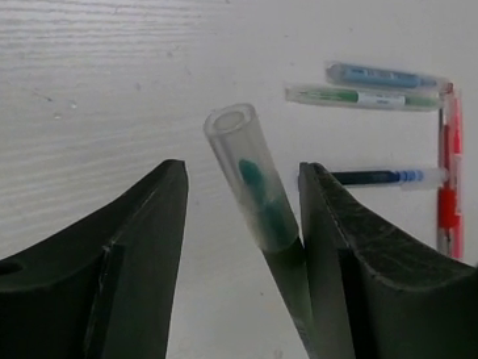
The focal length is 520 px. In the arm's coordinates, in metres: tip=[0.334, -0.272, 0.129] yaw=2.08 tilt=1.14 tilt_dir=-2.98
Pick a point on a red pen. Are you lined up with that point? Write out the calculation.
Red pen: pixel (445, 141)
Where the gripper would land if lowered straight down: (103, 177)
Error right in the image ≈ 0.271 m
Error up in the image ≈ 0.028 m
Image right, in the arm's axes = (cos(yaw), sin(yaw)) = (cos(2.08), sin(2.08)) = (-0.487, 0.873)
Image up, in the arm's axes = (-sin(yaw), cos(yaw)) = (-0.873, -0.487)
Move = error right × image right + error up × image up = 0.271 × (-0.487, 0.873) + 0.028 × (-0.873, -0.487) = (-0.156, 0.223) m
Goal = tip + move = (0.334, -0.272) + (-0.156, 0.223) = (0.178, -0.049) m
Length of the move = √((-0.156)² + 0.223²) = 0.272 m
Lined up (within 0.02 m)? 0.272 ≥ 0.02, so no
